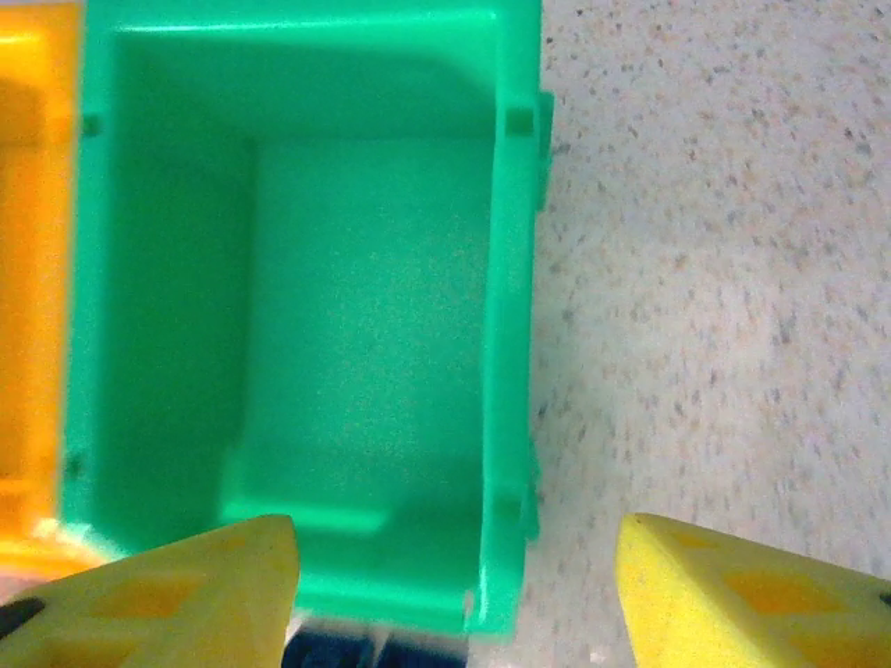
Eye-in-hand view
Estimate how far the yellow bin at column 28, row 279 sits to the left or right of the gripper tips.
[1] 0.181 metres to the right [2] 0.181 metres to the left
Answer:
2
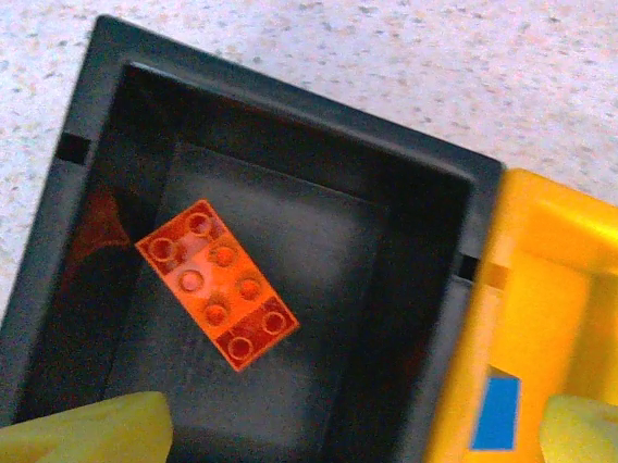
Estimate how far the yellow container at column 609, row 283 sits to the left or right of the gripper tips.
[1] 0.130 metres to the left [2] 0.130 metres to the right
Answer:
2
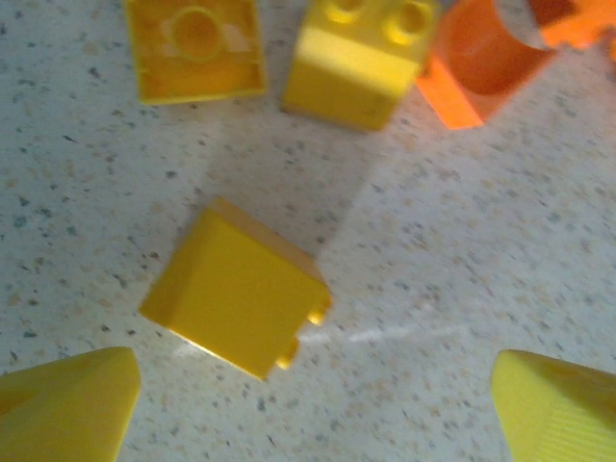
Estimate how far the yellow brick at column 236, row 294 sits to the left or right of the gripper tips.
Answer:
0.019 metres to the left
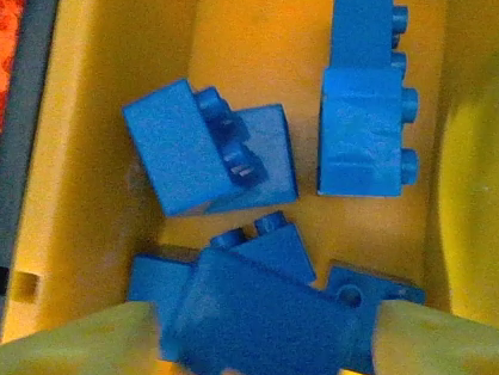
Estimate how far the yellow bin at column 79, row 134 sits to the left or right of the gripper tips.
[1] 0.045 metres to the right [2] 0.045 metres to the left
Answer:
2
